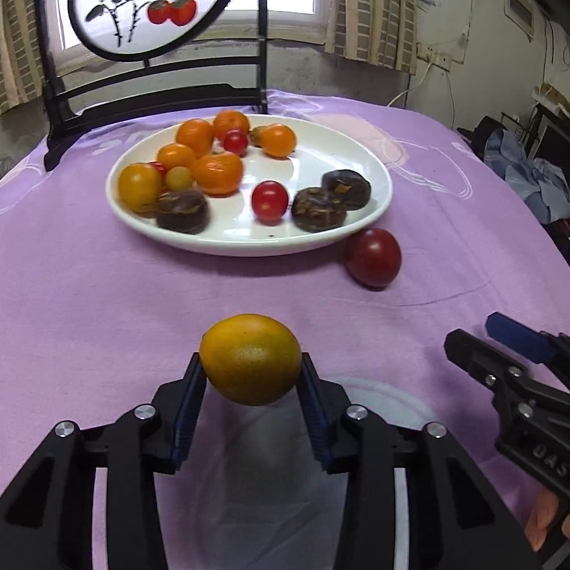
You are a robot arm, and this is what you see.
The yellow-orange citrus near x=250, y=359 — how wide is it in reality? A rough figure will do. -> about 38 millimetres
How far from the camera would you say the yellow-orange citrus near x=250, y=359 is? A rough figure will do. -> about 96 millimetres
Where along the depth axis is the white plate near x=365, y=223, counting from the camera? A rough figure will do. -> about 158 millimetres
